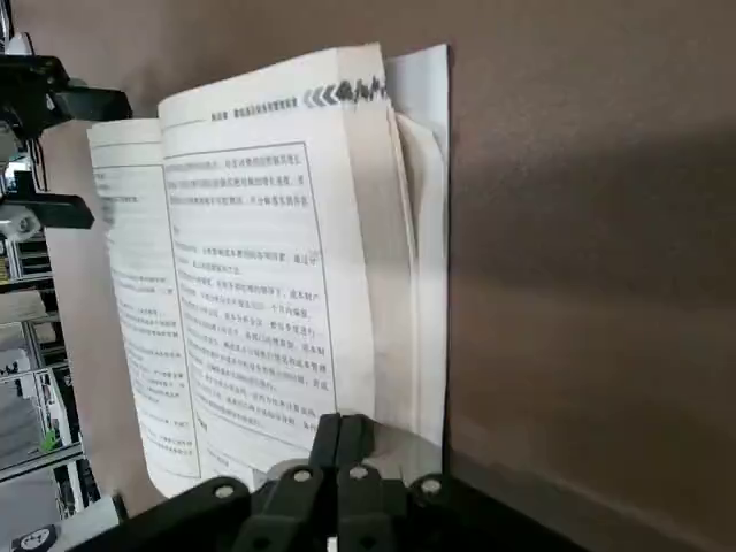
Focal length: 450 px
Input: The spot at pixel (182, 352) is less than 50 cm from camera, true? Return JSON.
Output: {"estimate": true}
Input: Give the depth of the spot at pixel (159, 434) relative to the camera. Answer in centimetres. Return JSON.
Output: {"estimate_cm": 28.2}
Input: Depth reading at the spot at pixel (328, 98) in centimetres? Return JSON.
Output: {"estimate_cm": 12.7}
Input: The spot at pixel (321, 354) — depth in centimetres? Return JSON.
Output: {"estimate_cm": 15.7}
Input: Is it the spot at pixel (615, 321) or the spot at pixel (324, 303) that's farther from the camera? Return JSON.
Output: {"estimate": "spot at pixel (324, 303)"}
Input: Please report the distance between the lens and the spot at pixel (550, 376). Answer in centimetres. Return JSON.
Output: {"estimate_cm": 10.6}
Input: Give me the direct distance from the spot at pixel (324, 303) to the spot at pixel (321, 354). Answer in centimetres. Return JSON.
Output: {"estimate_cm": 2.0}
